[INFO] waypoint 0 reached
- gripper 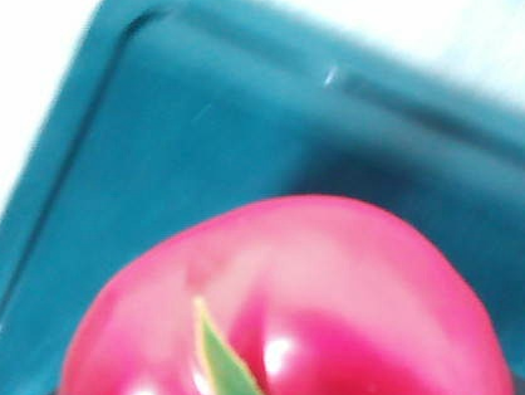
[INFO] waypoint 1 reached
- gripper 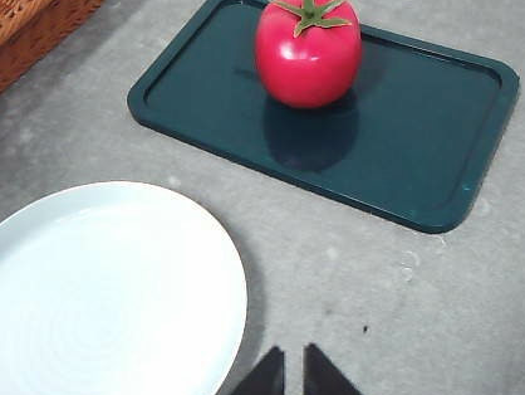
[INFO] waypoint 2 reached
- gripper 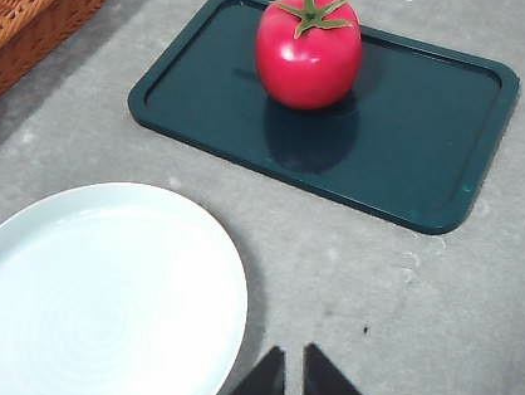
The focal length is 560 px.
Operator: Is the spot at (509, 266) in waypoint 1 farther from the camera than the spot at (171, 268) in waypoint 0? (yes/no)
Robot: Yes.
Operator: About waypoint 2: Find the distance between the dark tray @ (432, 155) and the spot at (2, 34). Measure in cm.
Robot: Approx. 31.5 cm.
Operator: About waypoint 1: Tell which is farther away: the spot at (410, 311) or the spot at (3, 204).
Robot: The spot at (3, 204).
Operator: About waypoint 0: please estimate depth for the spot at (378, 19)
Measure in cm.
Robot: Approx. 17.1 cm.
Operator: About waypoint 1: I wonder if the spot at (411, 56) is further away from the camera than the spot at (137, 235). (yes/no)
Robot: Yes.
